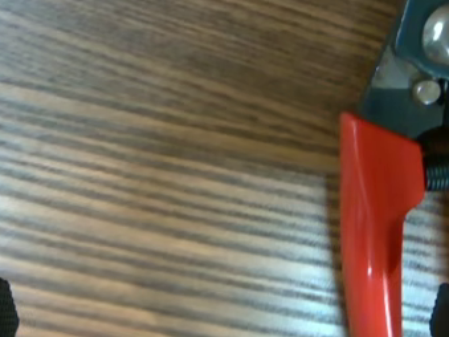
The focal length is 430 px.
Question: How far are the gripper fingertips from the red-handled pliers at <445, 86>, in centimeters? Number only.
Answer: 7.2

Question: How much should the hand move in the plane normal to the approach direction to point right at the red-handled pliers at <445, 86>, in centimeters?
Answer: right by 5.3; up by 4.2

